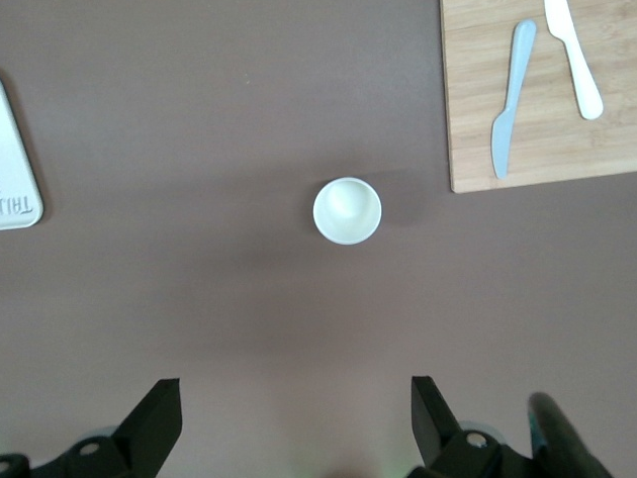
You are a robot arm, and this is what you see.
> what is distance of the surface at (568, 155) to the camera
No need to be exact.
About 0.47m
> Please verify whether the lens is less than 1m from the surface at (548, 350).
Yes
